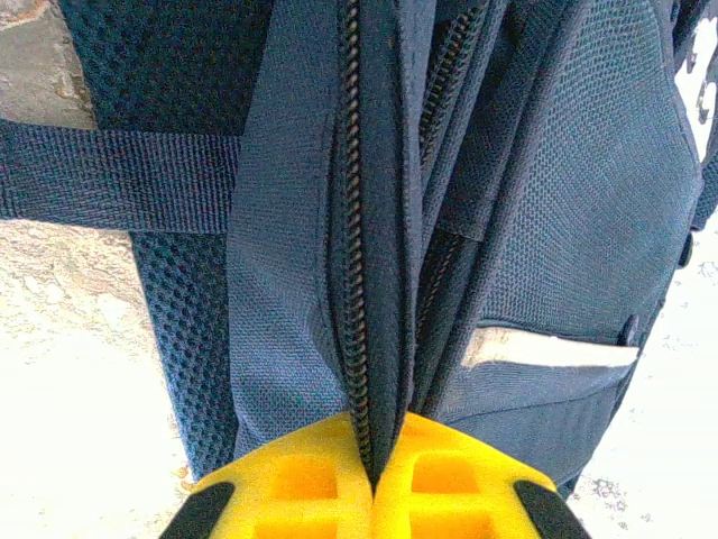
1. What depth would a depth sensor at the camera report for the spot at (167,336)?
14.2 centimeters
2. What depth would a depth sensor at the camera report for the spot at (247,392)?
12.7 centimeters
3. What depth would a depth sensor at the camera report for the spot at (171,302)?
13.8 centimeters
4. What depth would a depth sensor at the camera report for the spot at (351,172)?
6.6 centimeters
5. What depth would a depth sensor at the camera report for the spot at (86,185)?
11.5 centimeters
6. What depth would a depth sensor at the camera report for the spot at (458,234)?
10.4 centimeters
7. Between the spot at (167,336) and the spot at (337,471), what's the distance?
9.6 centimeters
